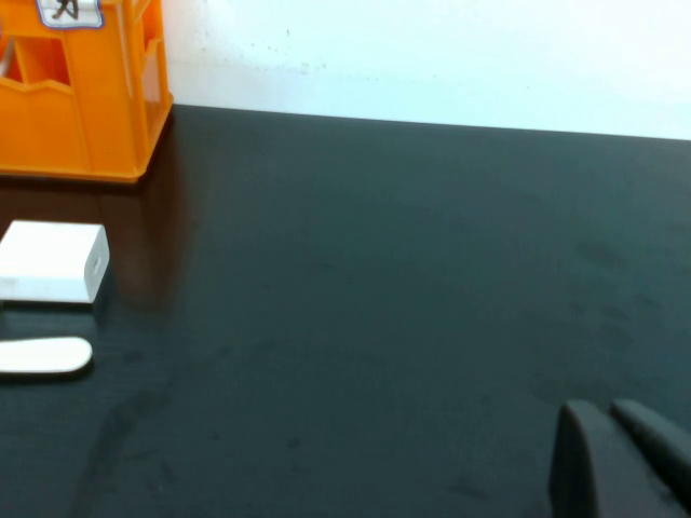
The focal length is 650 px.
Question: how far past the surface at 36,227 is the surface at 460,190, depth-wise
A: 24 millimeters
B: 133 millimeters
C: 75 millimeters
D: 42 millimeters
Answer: B

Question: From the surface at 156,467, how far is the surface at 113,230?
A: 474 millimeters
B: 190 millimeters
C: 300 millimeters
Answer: B

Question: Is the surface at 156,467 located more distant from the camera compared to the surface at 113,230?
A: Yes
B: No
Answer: B

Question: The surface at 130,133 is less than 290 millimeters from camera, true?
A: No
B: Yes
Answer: A

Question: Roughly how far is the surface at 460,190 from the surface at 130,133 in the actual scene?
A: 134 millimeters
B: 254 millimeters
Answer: B

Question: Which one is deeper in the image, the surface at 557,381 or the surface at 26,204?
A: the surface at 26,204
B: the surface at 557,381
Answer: A

